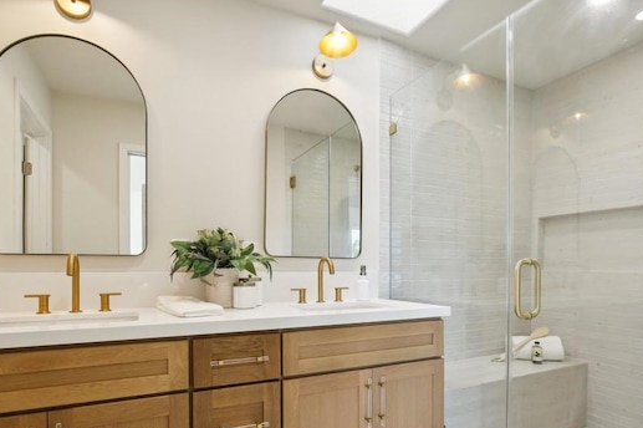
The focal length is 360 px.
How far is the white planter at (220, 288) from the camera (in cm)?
164.1
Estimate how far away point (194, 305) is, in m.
1.355
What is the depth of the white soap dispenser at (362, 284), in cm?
198.2
